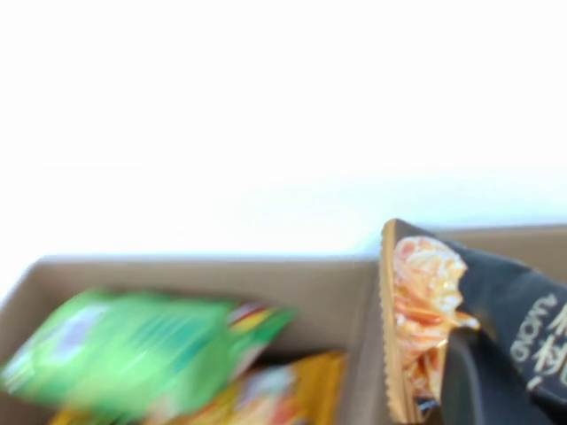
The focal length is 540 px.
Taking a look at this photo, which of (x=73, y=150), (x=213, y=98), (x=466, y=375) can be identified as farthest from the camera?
(x=73, y=150)

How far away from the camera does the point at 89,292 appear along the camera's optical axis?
1.558 ft

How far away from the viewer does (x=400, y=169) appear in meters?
0.355

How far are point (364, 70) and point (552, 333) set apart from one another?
23.6 centimetres

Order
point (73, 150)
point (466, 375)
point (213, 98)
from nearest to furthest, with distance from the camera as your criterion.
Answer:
point (466, 375)
point (213, 98)
point (73, 150)

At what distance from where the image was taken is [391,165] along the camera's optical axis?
354mm

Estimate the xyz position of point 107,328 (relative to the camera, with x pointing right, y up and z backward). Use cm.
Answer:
(-13.5, -8.0, -41.9)

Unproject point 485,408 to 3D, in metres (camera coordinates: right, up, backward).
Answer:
(0.033, -0.030, -0.087)

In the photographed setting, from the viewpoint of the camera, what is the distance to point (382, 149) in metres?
0.347

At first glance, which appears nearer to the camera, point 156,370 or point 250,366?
point 156,370

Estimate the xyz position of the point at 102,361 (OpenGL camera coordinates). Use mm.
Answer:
(-130, -100, -392)

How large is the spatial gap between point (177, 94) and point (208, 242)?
0.476ft

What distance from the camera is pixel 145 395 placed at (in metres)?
0.391

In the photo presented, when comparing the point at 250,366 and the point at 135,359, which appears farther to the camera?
the point at 250,366

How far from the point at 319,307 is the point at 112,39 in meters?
0.254

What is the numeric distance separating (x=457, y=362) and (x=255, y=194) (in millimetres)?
307

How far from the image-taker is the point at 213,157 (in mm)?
389

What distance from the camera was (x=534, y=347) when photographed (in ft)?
0.340

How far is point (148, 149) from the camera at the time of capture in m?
0.401

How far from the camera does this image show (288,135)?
35.6 centimetres

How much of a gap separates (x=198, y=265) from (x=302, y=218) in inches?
3.96

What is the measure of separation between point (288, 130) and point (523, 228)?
0.161m

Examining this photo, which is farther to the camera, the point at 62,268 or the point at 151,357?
the point at 62,268
